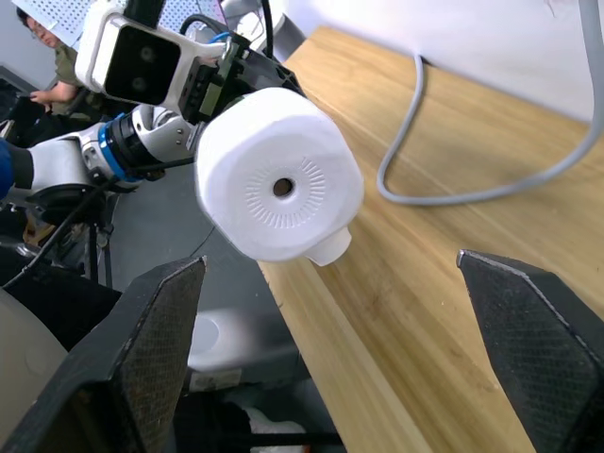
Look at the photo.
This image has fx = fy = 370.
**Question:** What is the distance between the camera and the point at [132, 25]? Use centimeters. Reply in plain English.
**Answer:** From where the picture was taken, the point at [132, 25] is about 18.8 cm away.

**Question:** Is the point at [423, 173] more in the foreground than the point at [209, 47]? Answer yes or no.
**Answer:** No

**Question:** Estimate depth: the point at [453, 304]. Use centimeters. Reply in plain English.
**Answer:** Measured from the camera, the point at [453, 304] is 27.9 cm away.

